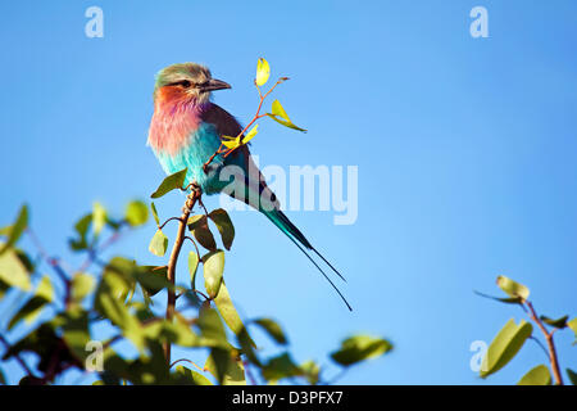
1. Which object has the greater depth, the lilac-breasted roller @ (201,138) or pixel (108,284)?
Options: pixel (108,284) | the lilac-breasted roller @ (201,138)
the lilac-breasted roller @ (201,138)
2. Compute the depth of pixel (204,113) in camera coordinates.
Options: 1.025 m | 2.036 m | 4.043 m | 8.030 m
1.025 m
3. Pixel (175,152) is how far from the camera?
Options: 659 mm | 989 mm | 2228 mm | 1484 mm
989 mm
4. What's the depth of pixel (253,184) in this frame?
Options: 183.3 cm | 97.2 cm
97.2 cm
